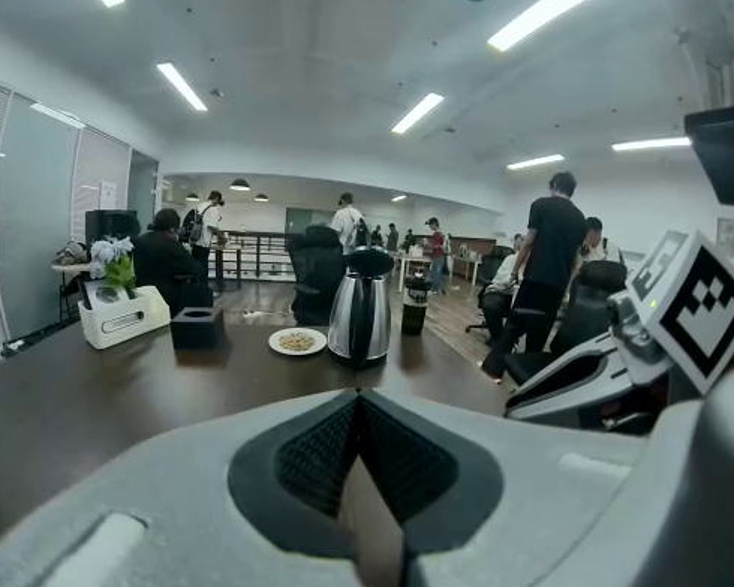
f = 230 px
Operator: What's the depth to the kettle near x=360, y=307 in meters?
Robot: 0.44 m.
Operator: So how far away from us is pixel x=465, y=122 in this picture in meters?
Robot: 3.48 m.
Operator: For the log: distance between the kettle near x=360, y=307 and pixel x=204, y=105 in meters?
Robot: 3.90 m.
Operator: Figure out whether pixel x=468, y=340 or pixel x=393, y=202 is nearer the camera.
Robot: Pixel x=468, y=340.
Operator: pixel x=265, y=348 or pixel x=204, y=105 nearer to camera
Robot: Pixel x=265, y=348.
